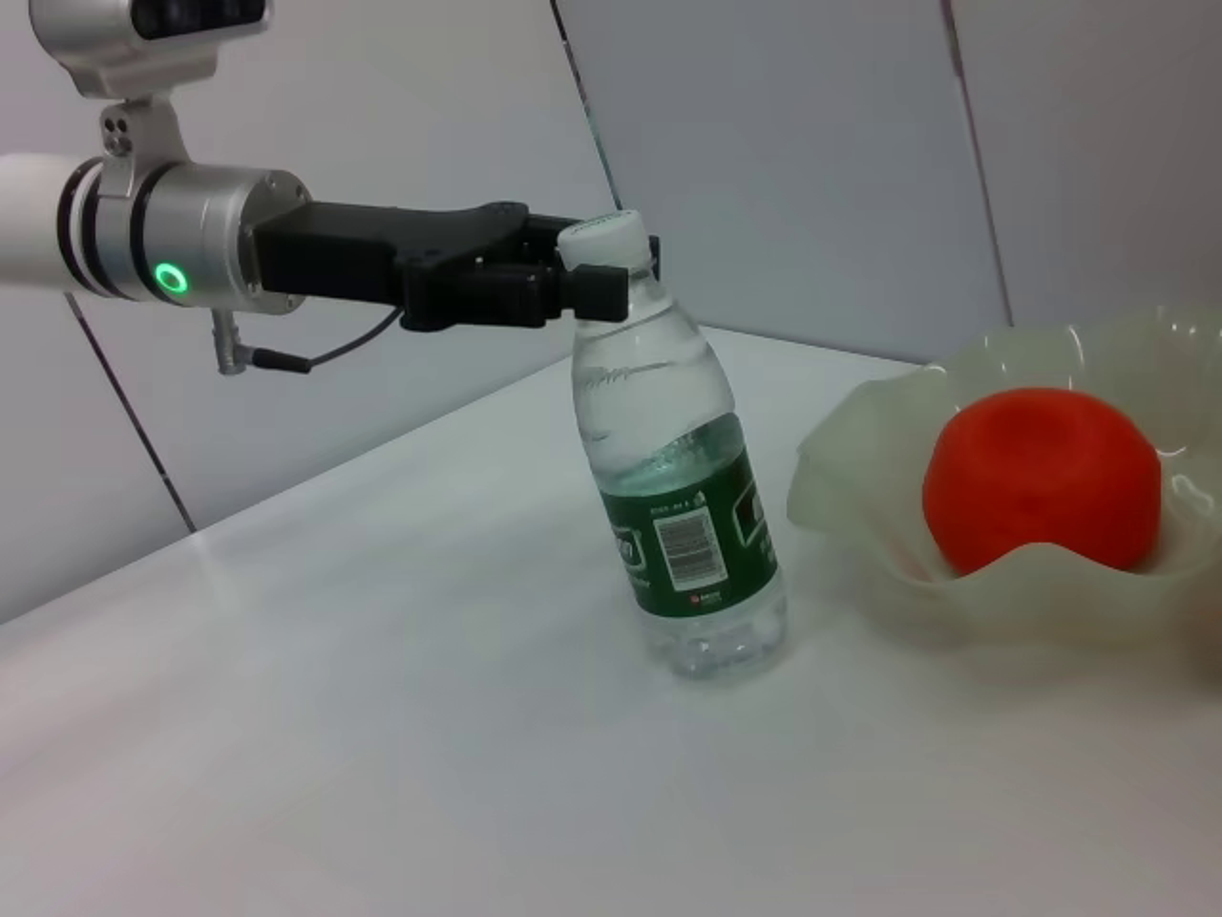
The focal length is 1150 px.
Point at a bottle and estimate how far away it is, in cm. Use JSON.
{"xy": [659, 428], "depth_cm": 40.9}
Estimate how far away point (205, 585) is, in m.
0.728
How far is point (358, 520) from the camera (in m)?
0.751
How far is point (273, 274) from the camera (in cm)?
42.4
